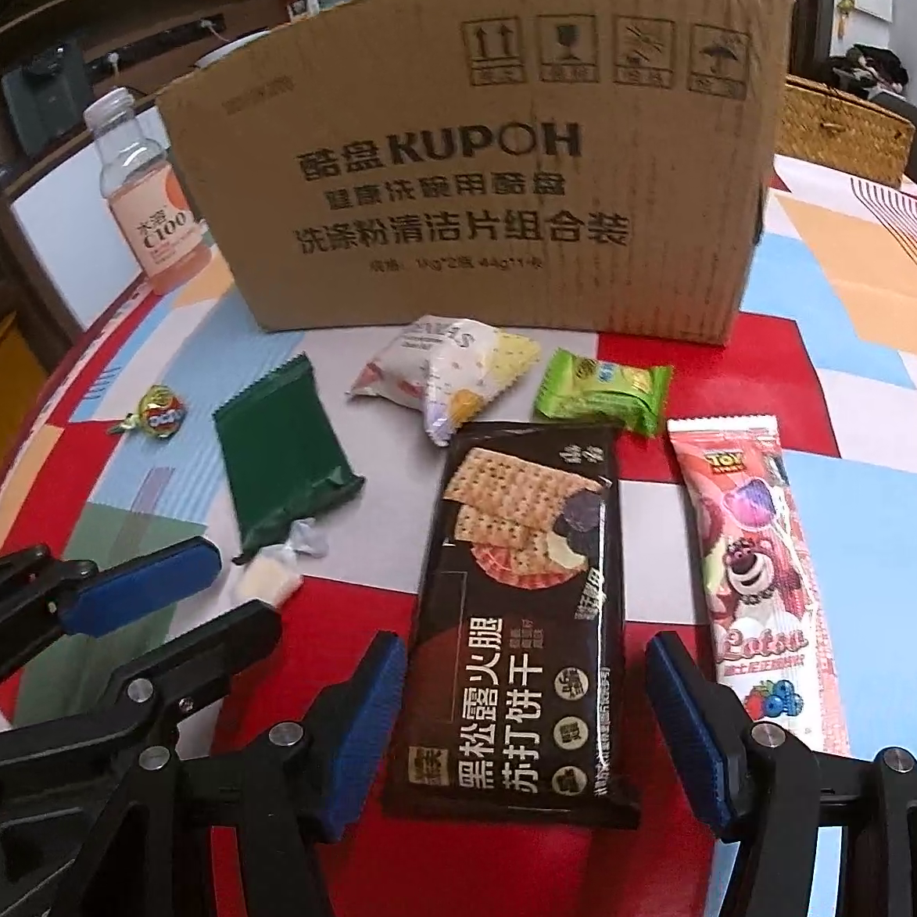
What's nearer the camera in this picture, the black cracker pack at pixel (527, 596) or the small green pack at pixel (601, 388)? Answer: The black cracker pack is nearer the lens.
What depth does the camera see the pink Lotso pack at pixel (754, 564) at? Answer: Roughly 12.2 cm from the viewpoint.
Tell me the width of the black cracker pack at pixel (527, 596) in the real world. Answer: 5.4 cm, roughly.
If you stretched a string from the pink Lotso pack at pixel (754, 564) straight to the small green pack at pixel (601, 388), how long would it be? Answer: Straight line: 7.7 cm.
